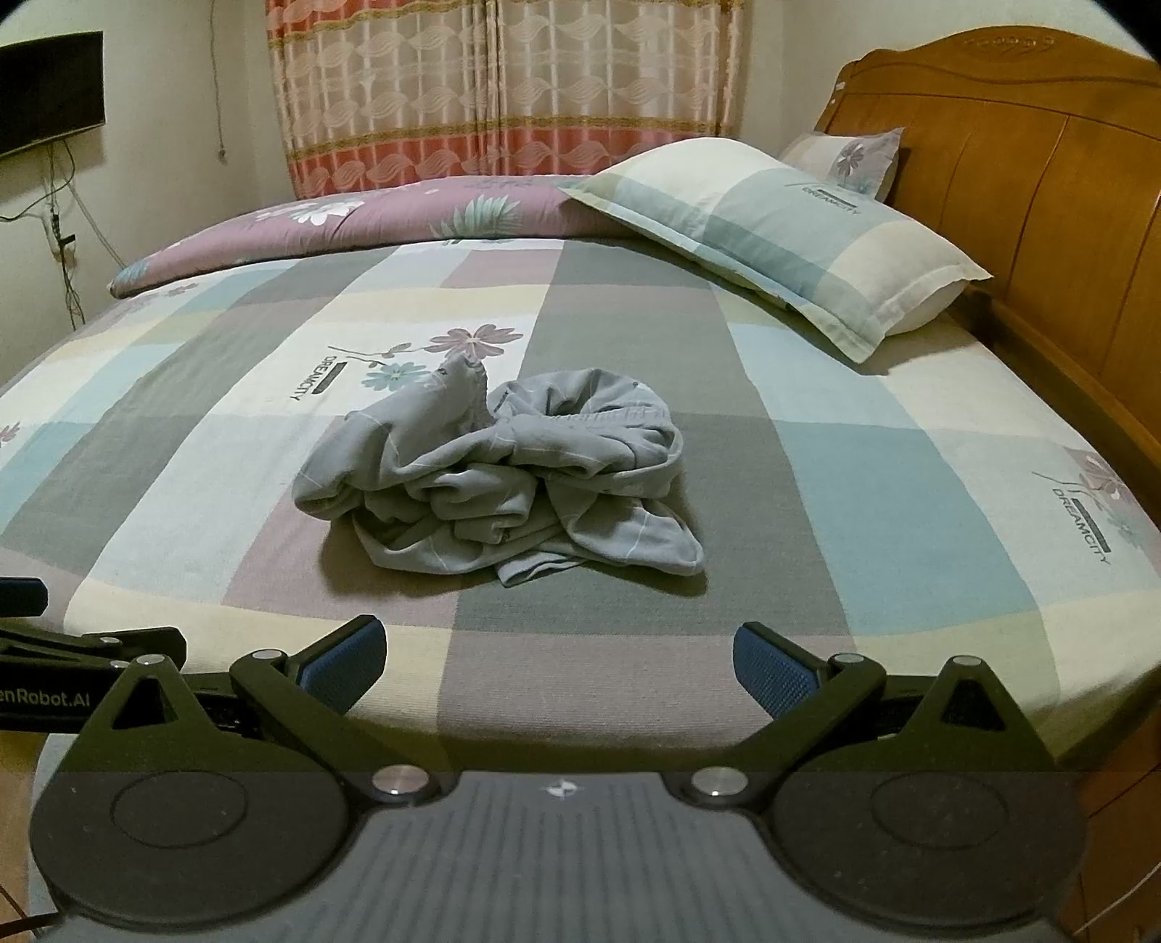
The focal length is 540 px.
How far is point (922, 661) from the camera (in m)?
0.270
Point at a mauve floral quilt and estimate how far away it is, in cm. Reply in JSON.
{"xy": [905, 508], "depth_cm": 37.1}
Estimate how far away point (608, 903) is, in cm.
4.0
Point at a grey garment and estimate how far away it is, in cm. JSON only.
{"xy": [550, 473], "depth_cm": 33.2}
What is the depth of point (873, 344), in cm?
54.3
